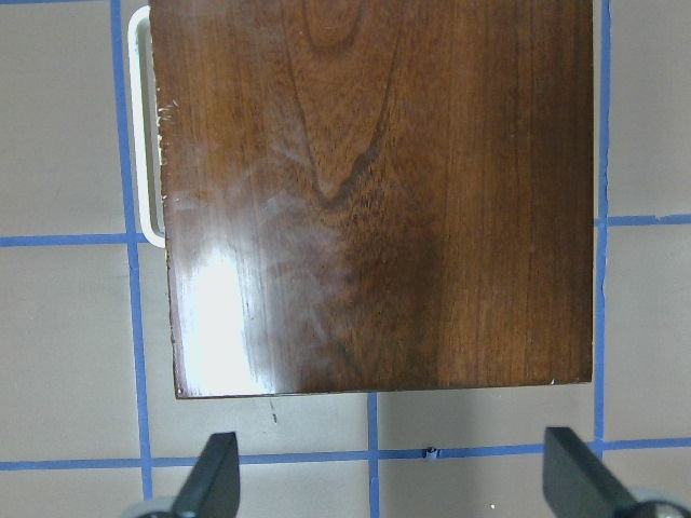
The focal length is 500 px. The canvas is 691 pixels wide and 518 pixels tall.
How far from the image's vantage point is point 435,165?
305 millimetres

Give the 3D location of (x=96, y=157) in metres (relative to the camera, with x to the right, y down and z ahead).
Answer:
(-0.256, -0.106, 0.508)

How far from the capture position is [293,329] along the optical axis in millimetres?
312

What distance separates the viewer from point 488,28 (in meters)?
0.299

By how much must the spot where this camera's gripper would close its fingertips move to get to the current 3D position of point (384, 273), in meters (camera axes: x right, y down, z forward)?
(0.010, -0.050, 0.150)

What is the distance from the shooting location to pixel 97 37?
1.633 feet

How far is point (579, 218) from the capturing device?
30.9 centimetres

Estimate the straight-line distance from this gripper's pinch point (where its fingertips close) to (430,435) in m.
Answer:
0.404

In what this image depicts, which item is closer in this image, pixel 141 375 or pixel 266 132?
pixel 266 132

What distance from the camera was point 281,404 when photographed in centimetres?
53.2

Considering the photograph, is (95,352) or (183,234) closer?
(183,234)

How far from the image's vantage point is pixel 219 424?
534 mm

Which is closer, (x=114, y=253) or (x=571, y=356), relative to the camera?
(x=571, y=356)

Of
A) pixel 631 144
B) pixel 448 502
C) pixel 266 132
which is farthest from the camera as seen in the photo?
pixel 448 502

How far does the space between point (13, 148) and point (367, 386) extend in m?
0.446

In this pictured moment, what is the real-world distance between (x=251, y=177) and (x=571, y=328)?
0.220 meters

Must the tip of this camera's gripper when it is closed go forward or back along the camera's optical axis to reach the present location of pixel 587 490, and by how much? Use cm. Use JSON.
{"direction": "back", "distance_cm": 4.3}

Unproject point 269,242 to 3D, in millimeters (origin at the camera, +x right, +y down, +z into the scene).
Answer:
(-48, -11, 306)

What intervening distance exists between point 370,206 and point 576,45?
0.512 feet

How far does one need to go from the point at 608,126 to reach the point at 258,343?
41.8cm

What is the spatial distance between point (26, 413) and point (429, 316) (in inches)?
18.44

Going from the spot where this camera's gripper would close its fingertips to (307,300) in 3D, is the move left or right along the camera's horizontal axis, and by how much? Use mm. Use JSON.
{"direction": "left", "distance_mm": 38}

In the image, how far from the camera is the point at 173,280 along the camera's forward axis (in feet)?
1.009

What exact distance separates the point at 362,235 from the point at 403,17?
0.432 feet

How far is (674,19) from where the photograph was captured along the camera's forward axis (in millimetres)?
498

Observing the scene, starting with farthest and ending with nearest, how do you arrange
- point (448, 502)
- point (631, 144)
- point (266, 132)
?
1. point (448, 502)
2. point (631, 144)
3. point (266, 132)

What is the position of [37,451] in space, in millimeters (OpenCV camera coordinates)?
(-334, 205, 535)
